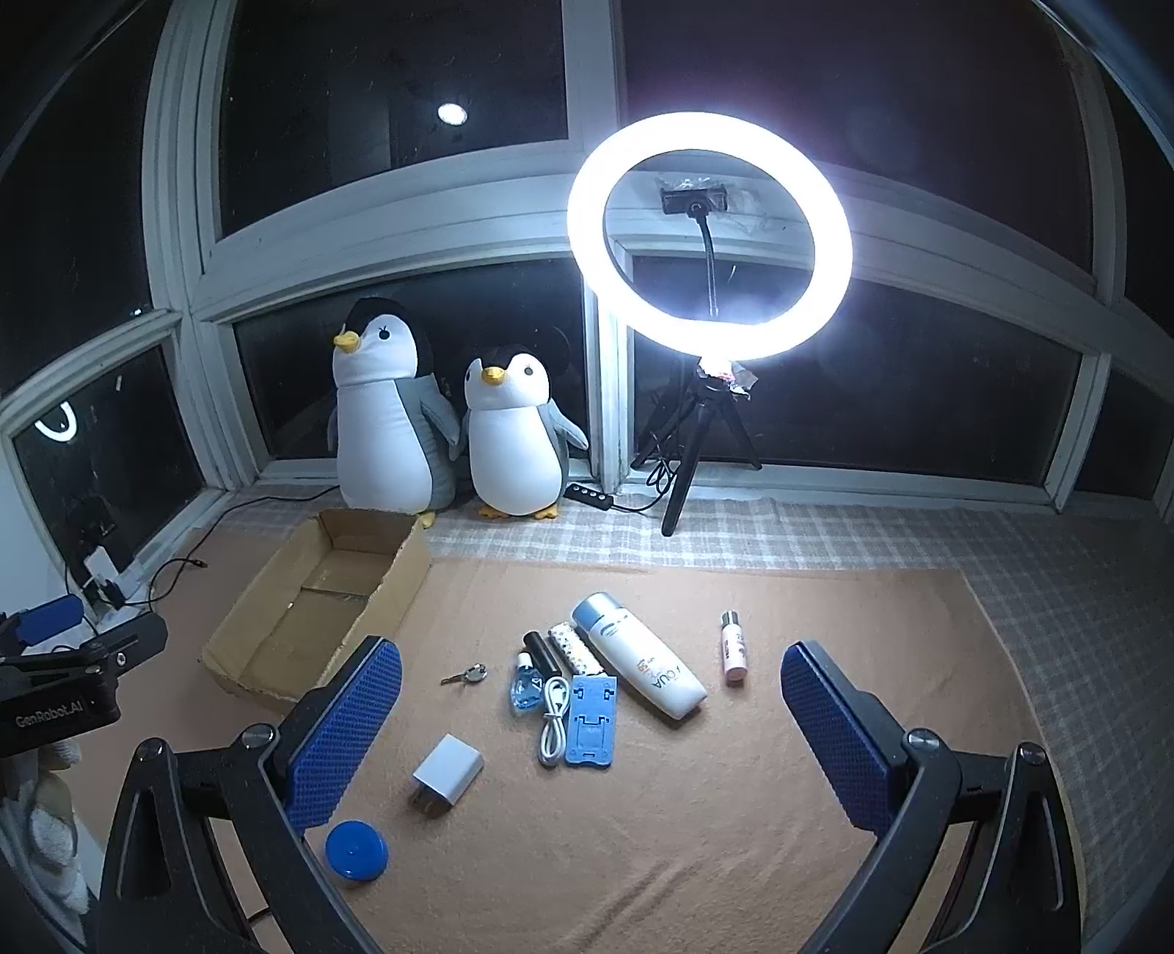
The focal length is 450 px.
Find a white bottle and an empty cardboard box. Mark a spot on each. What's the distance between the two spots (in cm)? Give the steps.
White bottle: at (642, 657), depth ≈ 36.9 cm
Empty cardboard box: at (243, 652), depth ≈ 36.5 cm
Difference in the image plane ≈ 42.0 cm
Depth difference = 36.9 - 36.5 = 0.4 cm
Distance = sqrt(difference in the image plane^2 + depth difference^2) = sqrt(42.0^2 + 0.4^2) = 42.0 cm
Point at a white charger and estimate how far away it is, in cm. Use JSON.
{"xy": [447, 772], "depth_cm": 28.4}
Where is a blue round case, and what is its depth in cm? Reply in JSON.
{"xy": [356, 849], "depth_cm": 22.8}
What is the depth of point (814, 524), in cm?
55.6
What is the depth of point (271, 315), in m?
0.574
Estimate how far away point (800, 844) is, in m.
0.236
